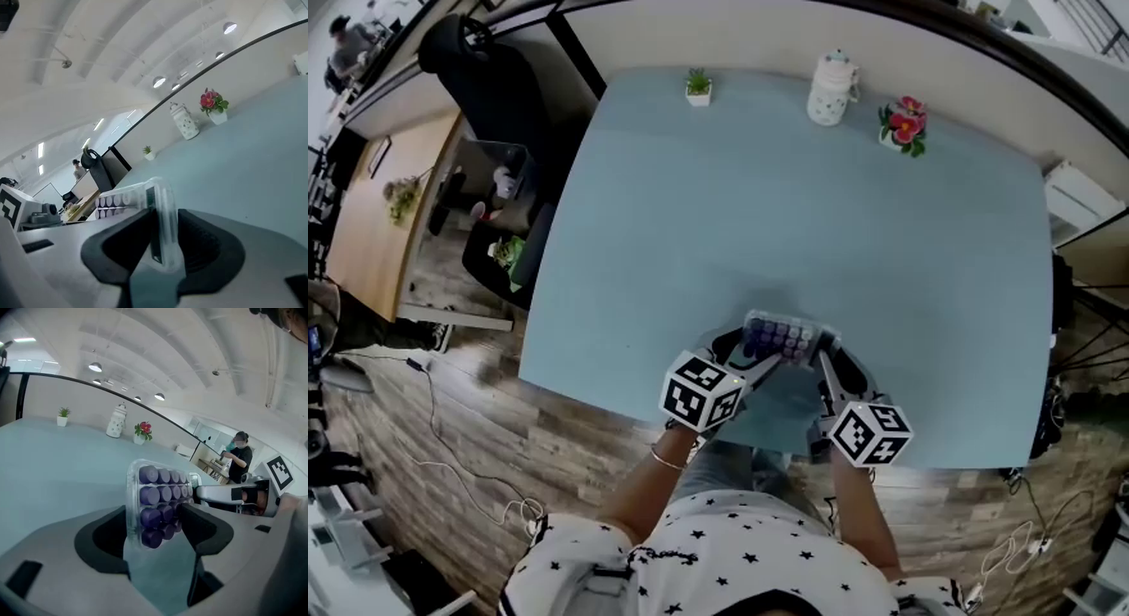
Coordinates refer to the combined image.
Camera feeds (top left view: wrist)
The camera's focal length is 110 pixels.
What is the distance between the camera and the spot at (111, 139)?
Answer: Around 18.7 ft.
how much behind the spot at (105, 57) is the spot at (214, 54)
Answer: Around 4.3 ft.
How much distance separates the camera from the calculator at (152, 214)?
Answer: Around 0.3 ft.
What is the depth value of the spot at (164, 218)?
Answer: Around 0.3 ft.
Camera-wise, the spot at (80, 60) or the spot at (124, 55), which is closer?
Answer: The spot at (80, 60).
